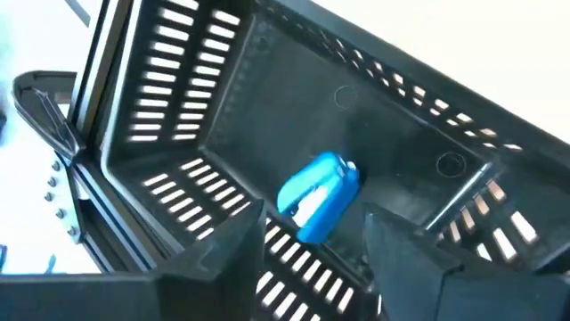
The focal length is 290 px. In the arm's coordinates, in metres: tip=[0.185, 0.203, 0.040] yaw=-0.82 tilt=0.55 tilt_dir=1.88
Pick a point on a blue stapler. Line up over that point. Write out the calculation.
Blue stapler: at (318, 193)
Going straight down, the gripper lands at: (333, 201)
Offset right in the image ≈ -0.008 m
Offset up in the image ≈ 0.002 m
Image right, in the arm's axes = (cos(yaw), sin(yaw)) = (cos(-0.82), sin(-0.82)) = (0.682, -0.731)
Image up, in the arm's axes = (-sin(yaw), cos(yaw)) = (0.731, 0.682)
Move = offset right · image right + offset up · image up = -0.008 · (0.682, -0.731) + 0.002 · (0.731, 0.682) = (-0.004, 0.007) m
Goal = tip + move = (0.185, 0.203) + (-0.004, 0.007) = (0.181, 0.210) m
Distance to move = √((-0.004)² + 0.007²) = 0.008 m
Lined up already (within 0.02 m)? 0.008 < 0.02, so yes
